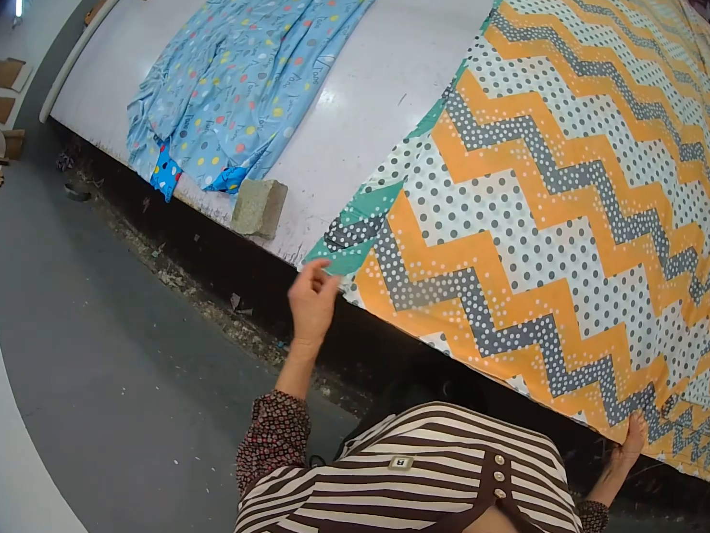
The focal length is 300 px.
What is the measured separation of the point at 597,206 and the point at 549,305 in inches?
7.71

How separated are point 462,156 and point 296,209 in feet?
1.007

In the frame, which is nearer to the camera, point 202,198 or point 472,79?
point 472,79

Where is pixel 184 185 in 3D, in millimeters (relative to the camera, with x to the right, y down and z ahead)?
(-413, -201, 614)

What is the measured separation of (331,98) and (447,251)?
374 millimetres

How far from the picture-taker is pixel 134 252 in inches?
62.97

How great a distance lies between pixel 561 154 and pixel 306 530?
1.960 ft

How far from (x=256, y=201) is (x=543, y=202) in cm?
48.7

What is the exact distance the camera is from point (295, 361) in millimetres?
405

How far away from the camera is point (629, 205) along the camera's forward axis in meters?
0.347

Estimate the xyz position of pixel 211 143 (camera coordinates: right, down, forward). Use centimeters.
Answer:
(-33.7, -29.1, 59.4)

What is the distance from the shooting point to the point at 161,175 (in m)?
0.641

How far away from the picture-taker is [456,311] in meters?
0.432

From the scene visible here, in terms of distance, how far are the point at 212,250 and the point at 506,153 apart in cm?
150.2

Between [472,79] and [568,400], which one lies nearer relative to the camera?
[568,400]

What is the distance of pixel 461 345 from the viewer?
1.399ft

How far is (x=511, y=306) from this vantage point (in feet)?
1.345

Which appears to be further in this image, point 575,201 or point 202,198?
point 202,198

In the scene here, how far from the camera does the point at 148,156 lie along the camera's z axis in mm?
664

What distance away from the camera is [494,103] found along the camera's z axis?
41.6 cm

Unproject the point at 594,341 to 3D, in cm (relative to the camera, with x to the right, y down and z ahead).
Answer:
(40.5, 12.0, 36.6)
